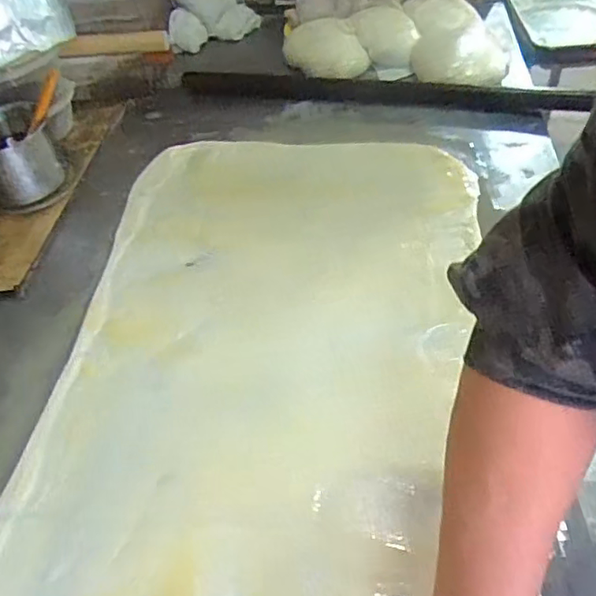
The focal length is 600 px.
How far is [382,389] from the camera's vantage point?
0.615 m

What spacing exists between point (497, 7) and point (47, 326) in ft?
3.559

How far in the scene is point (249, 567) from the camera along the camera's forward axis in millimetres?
507

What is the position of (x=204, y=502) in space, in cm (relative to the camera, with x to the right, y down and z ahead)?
(-8.5, 18.6, 54.5)

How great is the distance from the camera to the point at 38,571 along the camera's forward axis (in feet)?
1.649

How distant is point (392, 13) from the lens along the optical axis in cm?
110.1

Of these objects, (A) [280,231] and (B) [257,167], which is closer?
(A) [280,231]

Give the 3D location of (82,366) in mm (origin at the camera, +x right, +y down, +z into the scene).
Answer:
(-239, 76, 658)

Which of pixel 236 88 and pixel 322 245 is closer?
pixel 322 245

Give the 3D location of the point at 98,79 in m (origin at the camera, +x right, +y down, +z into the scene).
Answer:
(-0.329, -0.360, 0.974)

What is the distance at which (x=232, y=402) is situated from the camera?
619 millimetres

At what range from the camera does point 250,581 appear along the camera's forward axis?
0.500 m

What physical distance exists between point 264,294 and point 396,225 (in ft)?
0.642

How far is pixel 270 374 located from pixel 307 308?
98 mm

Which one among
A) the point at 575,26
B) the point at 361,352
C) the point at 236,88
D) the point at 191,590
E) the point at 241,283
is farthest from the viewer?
the point at 575,26

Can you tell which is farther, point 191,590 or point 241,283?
point 241,283

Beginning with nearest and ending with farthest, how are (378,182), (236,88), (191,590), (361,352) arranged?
(191,590) → (361,352) → (378,182) → (236,88)

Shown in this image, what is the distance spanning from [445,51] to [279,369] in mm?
672

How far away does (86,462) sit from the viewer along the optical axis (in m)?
0.579

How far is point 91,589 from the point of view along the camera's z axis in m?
0.495

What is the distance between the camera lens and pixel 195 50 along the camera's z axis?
1.184 metres

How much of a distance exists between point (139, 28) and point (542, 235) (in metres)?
0.844

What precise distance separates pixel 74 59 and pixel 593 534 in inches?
36.86
